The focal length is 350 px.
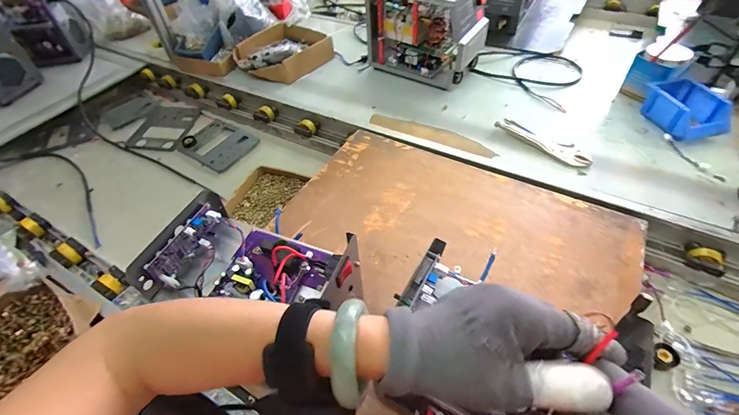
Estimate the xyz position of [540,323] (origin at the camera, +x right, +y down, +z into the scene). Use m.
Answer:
(0.107, 0.073, 0.221)

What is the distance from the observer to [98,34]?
1.256 m

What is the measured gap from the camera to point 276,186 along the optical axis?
2.812 feet

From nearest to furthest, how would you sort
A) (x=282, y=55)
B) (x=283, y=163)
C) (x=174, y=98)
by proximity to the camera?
(x=283, y=163), (x=282, y=55), (x=174, y=98)

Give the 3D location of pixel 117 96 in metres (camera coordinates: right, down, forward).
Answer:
(-0.861, -0.379, 1.214)

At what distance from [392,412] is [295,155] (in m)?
0.687

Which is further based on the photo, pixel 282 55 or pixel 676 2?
pixel 676 2

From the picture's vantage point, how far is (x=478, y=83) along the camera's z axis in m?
0.991

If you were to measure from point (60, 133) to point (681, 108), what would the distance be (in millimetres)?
1680

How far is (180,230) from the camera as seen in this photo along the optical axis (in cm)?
46.3

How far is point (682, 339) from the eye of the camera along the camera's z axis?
1.924ft

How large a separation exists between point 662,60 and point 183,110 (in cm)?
133.5

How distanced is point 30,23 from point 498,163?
1.603 meters

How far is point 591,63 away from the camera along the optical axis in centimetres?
114.6

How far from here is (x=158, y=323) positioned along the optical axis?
0.836ft

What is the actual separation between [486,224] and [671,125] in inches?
19.51

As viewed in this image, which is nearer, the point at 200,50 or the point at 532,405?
the point at 532,405

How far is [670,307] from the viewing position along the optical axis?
0.627 meters

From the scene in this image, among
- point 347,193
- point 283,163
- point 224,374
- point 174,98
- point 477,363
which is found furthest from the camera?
point 174,98

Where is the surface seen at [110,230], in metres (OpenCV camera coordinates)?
(-0.865, 0.078, 1.183)

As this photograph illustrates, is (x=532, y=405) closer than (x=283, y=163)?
Yes

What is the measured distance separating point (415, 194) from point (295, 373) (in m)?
0.531

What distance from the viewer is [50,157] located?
1039mm
